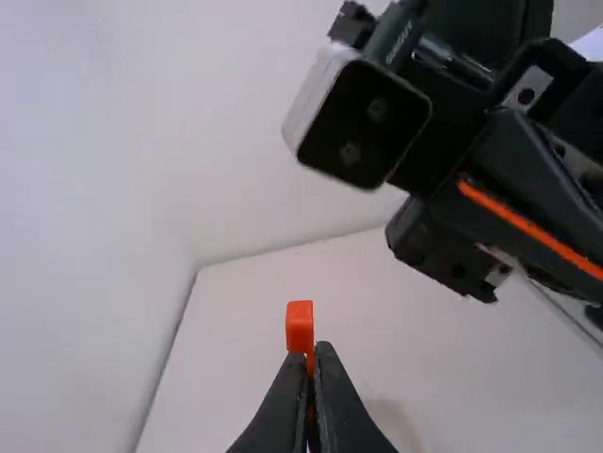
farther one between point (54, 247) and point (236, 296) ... Point (236, 296)
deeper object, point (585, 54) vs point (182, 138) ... Point (182, 138)
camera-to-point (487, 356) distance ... 53.9 centimetres
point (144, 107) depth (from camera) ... 78.0 centimetres
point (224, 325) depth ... 74.4 centimetres
